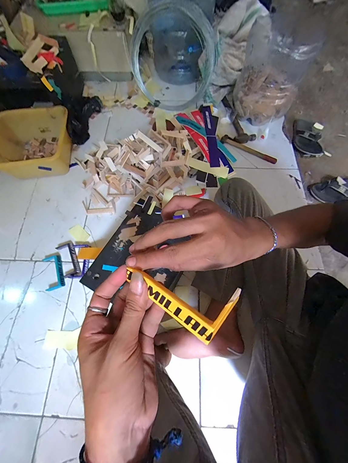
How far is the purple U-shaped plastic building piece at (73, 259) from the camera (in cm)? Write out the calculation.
Edge pixels: (64, 242), (76, 277)
Physical span ≈ 12.0 cm
Span in pixels = √((76 - 64)² + (277 - 242)²) = 37 px
Focal length ≈ 200 px
Depth = focal length × physical span / span in pixels = 200 × 12.0 / 37 = 64.9 cm
